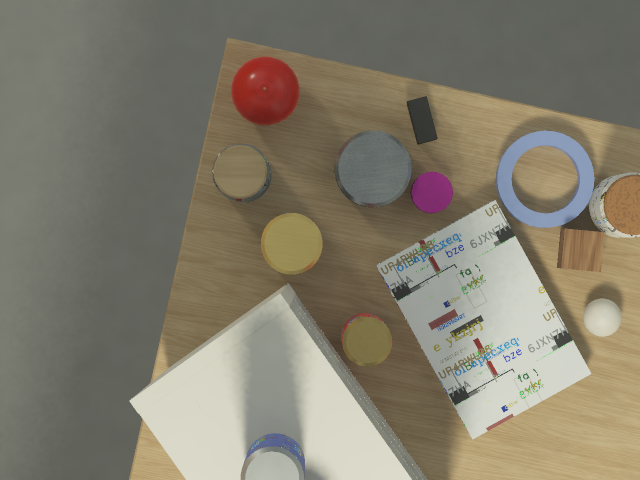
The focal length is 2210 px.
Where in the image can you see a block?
(580, 250)

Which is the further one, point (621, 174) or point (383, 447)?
point (621, 174)

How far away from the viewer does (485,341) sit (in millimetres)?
2436

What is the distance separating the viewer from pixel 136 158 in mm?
3416

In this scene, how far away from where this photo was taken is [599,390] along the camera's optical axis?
2.472 meters

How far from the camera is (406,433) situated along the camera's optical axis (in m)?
2.472

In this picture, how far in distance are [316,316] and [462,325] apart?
165 millimetres

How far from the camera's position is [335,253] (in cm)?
247.2

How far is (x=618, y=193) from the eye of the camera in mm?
2351

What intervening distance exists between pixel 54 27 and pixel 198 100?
250 mm

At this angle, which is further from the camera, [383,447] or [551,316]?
[551,316]

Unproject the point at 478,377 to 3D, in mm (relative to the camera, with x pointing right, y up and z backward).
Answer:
(175, -152, -2436)

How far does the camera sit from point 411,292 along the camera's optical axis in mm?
2436

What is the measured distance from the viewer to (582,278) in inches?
97.31

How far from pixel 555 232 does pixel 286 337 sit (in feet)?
1.935

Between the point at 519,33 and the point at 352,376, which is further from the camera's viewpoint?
the point at 519,33

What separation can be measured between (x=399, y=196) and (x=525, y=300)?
180mm

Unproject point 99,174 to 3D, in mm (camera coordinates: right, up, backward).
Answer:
(-341, 101, -3416)
